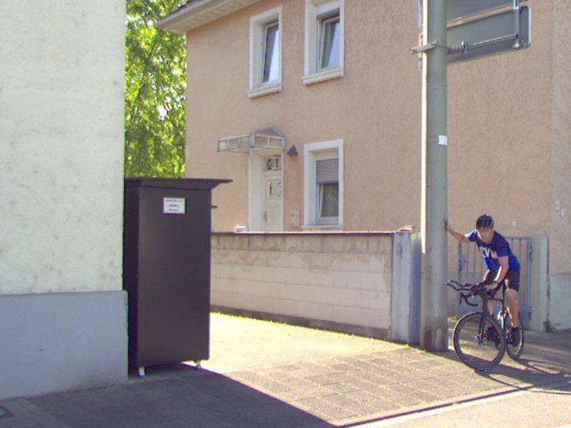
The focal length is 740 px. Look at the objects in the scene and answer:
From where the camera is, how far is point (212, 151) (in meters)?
20.1

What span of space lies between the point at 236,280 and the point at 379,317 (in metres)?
3.57

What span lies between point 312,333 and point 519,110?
210 inches

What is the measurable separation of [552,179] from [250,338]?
5742 mm

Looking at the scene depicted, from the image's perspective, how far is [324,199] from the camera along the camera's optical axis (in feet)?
55.8

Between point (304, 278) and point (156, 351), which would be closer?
point (156, 351)

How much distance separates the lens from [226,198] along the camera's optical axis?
19.5 metres

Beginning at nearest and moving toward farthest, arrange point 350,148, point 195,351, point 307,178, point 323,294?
point 195,351, point 323,294, point 350,148, point 307,178

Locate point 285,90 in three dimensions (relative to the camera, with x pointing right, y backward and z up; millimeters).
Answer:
(-4, -17628, 2806)

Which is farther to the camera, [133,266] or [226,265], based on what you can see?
[226,265]

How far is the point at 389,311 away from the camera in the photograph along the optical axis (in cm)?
1013

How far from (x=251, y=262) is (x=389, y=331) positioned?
3.46 meters

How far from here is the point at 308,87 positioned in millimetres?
16959

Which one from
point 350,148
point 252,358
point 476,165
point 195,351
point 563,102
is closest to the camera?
point 195,351

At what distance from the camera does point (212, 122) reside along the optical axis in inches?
792

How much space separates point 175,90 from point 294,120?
46.3 feet

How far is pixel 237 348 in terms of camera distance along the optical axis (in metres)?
9.19

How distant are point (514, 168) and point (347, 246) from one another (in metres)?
3.71

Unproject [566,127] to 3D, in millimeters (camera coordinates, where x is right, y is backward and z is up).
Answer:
(4715, -12275, 1382)

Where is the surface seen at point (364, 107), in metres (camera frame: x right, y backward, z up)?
(1.65, -15.49, 2.15)

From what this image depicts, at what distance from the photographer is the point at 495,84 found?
12936mm

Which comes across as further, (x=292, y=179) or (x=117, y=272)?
(x=292, y=179)

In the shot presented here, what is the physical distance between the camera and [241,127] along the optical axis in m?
19.1
